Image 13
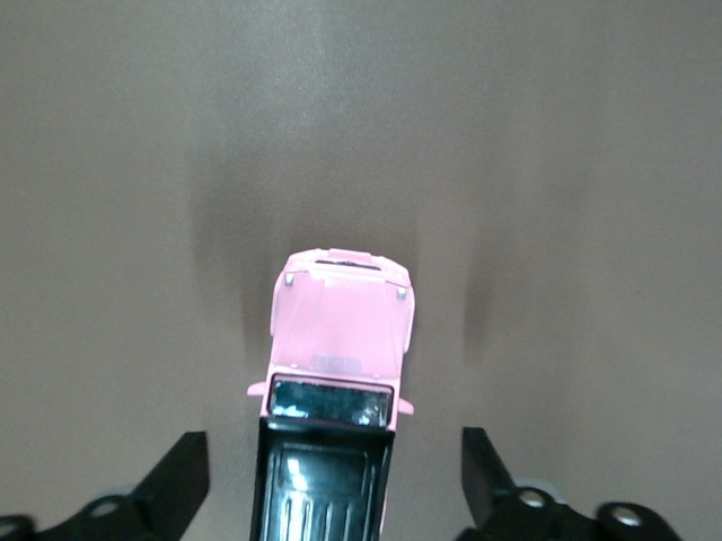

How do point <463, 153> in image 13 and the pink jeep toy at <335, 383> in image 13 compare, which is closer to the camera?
the pink jeep toy at <335, 383> in image 13
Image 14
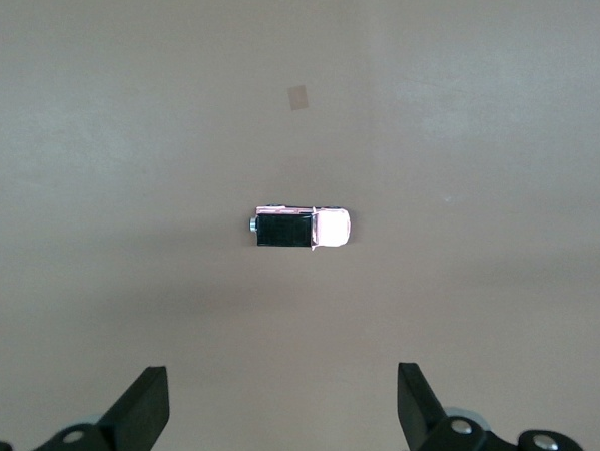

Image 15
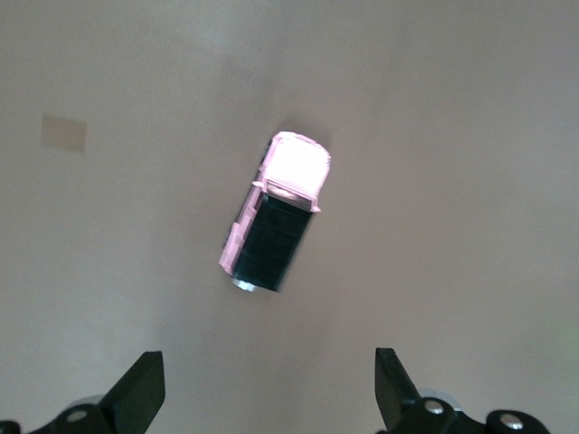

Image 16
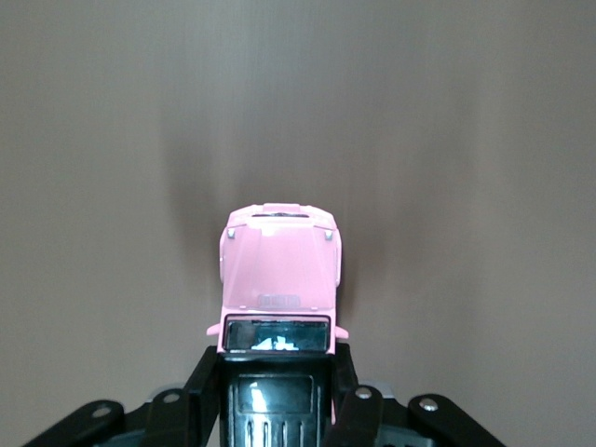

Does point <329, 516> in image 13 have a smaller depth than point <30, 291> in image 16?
yep
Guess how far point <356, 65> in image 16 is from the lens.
~6.4 in
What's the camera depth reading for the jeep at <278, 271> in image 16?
~5.7 in
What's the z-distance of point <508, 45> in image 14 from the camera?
~19.6 in
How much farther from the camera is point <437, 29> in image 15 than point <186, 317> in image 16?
5.1 in
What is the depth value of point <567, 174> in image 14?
~20.4 in
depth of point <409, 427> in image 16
~4.1 in
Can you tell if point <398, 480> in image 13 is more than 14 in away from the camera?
nope
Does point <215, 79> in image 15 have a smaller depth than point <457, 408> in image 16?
nope
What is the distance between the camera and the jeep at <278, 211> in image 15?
~10.7 in
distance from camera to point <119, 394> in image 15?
~4.6 in
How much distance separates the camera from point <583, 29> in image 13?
~6.5 in
